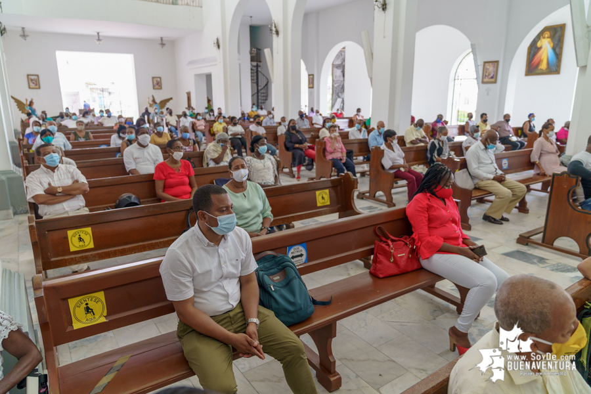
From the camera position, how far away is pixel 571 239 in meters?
4.64

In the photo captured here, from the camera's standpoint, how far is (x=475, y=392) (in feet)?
3.77

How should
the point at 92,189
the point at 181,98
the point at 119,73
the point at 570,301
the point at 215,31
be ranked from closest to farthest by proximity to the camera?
the point at 570,301
the point at 92,189
the point at 215,31
the point at 181,98
the point at 119,73

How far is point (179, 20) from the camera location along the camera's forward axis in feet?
51.5

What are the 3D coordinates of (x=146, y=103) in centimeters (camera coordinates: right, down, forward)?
(-761, -479, 1994)

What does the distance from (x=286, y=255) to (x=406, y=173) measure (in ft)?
13.1

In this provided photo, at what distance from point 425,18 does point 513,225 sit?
11762mm

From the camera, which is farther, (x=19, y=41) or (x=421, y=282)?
(x=19, y=41)

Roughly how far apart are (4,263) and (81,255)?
1.92 meters

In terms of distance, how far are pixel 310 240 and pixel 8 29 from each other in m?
19.7

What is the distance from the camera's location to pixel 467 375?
1189 mm

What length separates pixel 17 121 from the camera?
1775 centimetres

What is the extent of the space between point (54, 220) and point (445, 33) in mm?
16571

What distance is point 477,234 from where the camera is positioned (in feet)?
16.0

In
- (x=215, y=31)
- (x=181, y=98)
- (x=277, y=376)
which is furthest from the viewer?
(x=181, y=98)

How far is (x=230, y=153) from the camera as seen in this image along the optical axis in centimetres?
580

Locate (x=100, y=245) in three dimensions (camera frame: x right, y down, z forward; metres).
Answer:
(-1.46, 0.37, 2.91)

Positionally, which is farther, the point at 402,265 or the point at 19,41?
the point at 19,41

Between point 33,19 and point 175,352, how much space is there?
16396 mm

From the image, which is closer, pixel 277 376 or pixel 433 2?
pixel 277 376

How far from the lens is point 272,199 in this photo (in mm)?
3781

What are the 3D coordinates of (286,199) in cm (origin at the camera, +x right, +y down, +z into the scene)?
(-9, 2, 385)

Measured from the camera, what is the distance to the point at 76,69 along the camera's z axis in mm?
23719
